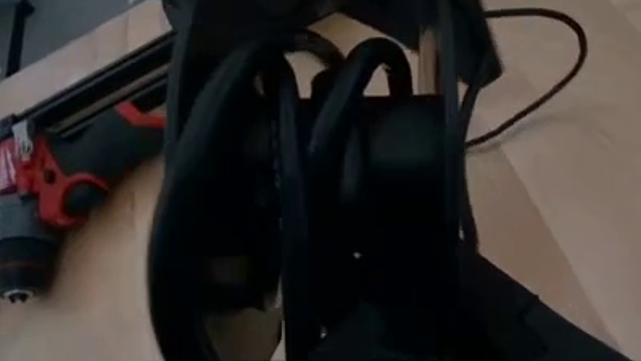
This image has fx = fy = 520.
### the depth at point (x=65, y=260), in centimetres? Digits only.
49.7

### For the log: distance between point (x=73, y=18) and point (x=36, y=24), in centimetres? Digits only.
23.7

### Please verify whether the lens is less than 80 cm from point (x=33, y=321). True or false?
True

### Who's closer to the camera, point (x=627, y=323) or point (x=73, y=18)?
point (x=627, y=323)

